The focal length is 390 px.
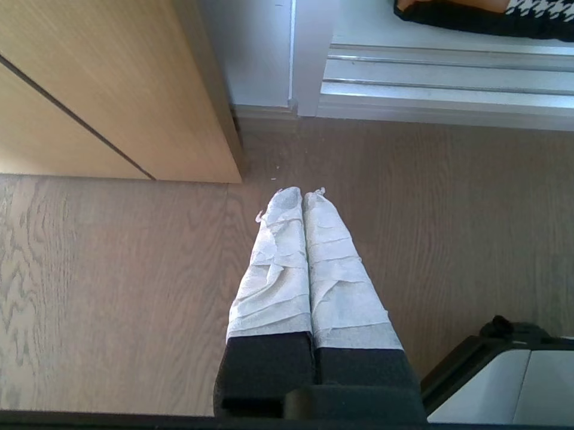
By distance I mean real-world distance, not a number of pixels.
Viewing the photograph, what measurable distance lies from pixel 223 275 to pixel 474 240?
1.463 ft

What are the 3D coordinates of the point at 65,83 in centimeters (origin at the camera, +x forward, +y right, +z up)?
(34.5, -20.3, 12.1)

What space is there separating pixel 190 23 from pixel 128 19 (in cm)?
4.4

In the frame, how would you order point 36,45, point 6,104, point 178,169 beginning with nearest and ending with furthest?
point 36,45 → point 6,104 → point 178,169

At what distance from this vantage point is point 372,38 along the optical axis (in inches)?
26.95

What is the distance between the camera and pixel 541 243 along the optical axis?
27.91 inches

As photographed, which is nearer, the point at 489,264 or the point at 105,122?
the point at 105,122

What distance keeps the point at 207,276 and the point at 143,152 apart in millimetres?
251

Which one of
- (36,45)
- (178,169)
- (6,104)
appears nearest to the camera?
(36,45)

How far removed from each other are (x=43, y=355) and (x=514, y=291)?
2.706 feet

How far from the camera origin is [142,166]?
1.979 feet

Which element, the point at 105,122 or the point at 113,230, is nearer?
the point at 105,122

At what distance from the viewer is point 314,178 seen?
717mm

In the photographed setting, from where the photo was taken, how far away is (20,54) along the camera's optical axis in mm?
302

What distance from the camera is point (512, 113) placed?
2.300 feet

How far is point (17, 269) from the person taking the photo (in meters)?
0.668

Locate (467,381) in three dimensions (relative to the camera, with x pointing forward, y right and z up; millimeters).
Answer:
(431, 195, -181)

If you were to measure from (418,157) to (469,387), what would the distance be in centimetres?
41.9

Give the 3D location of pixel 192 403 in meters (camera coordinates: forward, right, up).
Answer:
(0.642, -0.159, -0.318)

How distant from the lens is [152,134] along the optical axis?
1.530ft

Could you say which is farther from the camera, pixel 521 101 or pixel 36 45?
pixel 521 101

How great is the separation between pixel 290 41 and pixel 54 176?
500mm

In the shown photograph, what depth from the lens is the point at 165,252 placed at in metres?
0.683
